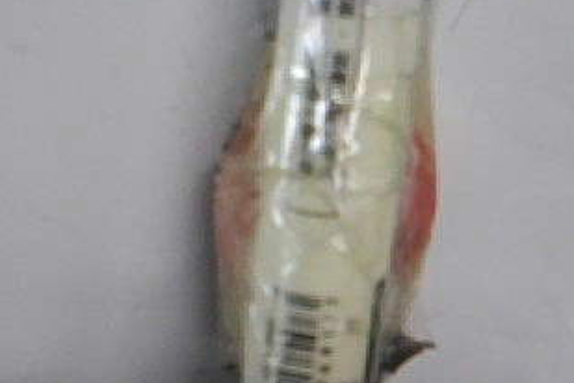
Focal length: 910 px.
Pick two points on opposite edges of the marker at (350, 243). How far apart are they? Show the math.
Real size ≈ 2.5 cm
Opposite edges: (216, 240), (428, 245)
Apparent size = √((428 − 216)² + (245 − 240)²) = 212 px
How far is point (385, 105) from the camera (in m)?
0.090
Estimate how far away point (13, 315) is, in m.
0.118
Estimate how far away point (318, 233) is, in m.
0.091
